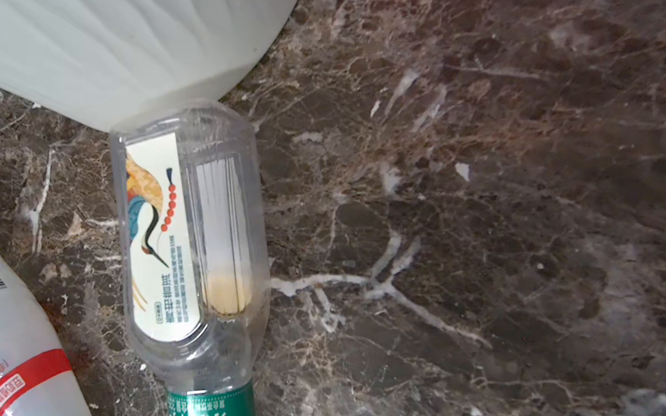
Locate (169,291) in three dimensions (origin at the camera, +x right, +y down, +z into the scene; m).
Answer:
(-0.065, 0.031, 0.143)

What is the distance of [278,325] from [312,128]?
3.85 inches

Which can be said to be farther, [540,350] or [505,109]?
[505,109]

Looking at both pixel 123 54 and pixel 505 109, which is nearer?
pixel 123 54

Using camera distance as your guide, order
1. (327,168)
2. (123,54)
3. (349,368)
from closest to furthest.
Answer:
(123,54)
(349,368)
(327,168)

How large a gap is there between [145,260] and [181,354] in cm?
3.8

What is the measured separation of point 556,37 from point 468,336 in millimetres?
126

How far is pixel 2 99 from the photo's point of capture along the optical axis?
0.862 feet

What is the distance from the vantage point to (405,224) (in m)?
0.194

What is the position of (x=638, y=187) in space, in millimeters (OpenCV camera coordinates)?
(114, -7, 183)

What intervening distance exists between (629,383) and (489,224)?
0.070 meters

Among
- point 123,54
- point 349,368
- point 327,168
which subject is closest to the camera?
point 123,54

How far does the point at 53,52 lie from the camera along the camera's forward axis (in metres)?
0.139

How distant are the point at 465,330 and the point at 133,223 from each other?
5.79 inches

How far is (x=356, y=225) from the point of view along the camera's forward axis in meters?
0.197

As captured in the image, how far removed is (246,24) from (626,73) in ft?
0.532

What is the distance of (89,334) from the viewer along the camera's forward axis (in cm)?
21.3

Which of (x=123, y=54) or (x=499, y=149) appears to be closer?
(x=123, y=54)

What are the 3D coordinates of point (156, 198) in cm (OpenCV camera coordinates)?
(-7.1, -0.3, 14.6)

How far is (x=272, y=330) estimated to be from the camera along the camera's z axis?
196 mm

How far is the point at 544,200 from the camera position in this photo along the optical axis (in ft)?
0.613

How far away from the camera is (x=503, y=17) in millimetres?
205

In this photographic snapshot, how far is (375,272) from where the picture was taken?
0.192 meters
